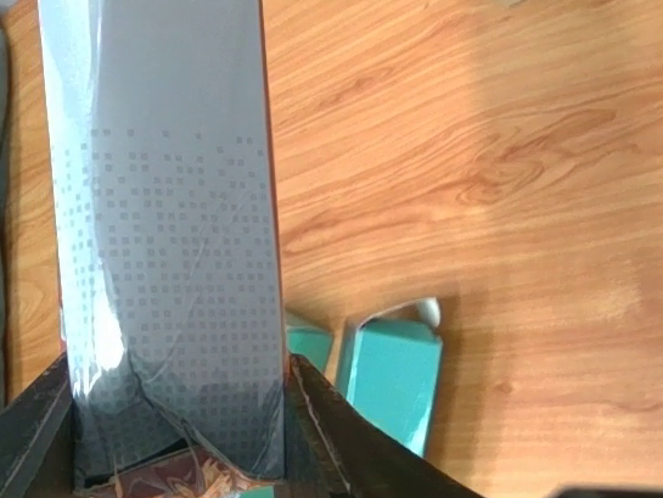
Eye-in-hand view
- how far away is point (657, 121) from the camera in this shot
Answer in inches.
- 14.3 in or so.
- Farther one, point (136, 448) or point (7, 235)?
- Point (7, 235) lies farther out.
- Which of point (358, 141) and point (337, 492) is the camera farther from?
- Point (358, 141), I'd say.
